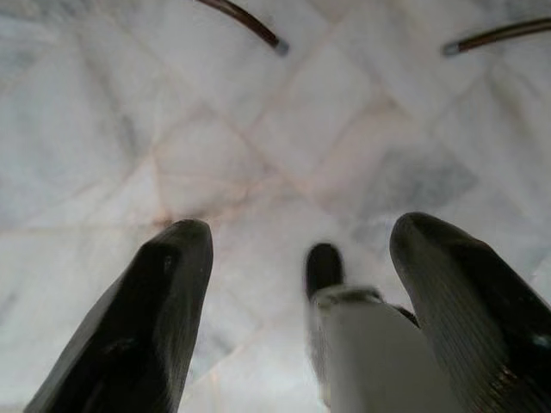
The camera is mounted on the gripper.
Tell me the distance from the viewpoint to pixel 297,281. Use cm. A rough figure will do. Close to 65 centimetres.
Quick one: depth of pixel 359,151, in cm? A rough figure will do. I'd say 67 centimetres.
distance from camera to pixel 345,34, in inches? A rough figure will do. 27 inches.
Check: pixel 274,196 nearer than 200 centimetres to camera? Yes.
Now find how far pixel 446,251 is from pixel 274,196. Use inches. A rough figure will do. Roughly 24 inches.
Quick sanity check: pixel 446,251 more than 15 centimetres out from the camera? No.
